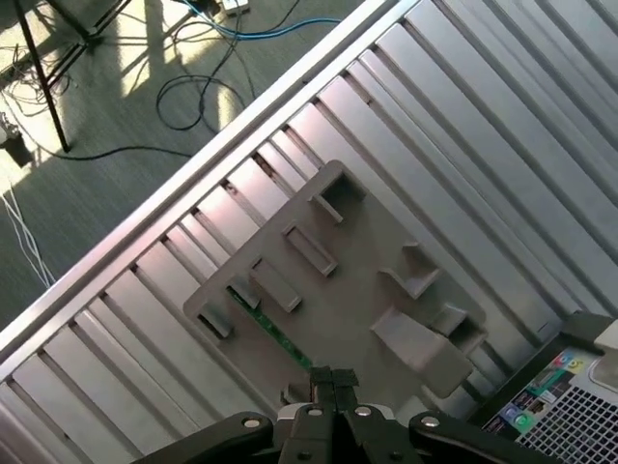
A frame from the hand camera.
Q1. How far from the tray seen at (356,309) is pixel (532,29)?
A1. 13.0 inches or so.

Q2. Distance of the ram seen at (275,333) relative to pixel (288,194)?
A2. Just about 5.2 inches.

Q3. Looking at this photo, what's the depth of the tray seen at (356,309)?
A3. Somewhere near 14.3 inches.

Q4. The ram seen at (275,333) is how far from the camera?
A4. 13.6 inches.

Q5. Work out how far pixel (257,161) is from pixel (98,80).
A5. approx 43.1 inches

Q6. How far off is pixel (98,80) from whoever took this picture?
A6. Close to 46.7 inches.

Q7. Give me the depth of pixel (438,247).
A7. Approximately 14.8 inches.

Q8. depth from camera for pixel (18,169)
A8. It's 46.3 inches away.

